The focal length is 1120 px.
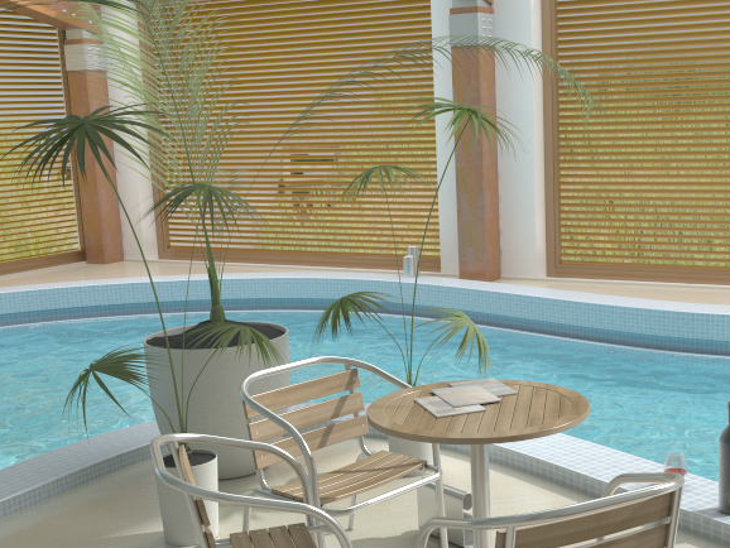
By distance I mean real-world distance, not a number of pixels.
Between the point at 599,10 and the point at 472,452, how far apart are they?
7.76 metres

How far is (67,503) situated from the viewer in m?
5.01

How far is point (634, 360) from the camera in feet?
27.0

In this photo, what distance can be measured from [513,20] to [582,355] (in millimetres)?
3511

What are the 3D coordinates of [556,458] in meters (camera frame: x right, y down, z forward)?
(0.86, 0.83, 4.94)

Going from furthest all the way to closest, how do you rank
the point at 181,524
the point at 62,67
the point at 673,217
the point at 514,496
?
the point at 673,217 > the point at 62,67 > the point at 514,496 > the point at 181,524

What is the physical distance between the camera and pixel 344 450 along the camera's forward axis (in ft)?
18.2

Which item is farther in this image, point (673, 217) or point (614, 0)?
point (673, 217)

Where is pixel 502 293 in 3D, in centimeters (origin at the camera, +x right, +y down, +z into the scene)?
(118, 17, 956)

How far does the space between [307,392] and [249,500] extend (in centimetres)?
126

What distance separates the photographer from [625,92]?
10336 mm

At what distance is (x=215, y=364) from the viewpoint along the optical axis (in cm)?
498

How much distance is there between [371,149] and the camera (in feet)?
39.3

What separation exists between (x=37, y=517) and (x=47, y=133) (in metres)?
1.75

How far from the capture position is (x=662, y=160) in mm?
10226

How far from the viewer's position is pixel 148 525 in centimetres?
466

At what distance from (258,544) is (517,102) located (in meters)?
7.64

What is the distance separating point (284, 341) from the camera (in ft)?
17.1

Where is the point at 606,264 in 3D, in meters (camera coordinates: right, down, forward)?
(2.34, -0.10, 10.70)

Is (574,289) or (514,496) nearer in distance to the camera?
(514,496)

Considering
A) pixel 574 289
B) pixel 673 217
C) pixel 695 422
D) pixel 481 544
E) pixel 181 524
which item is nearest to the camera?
pixel 481 544

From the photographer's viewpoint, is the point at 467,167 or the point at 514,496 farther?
the point at 467,167

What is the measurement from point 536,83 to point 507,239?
148 cm
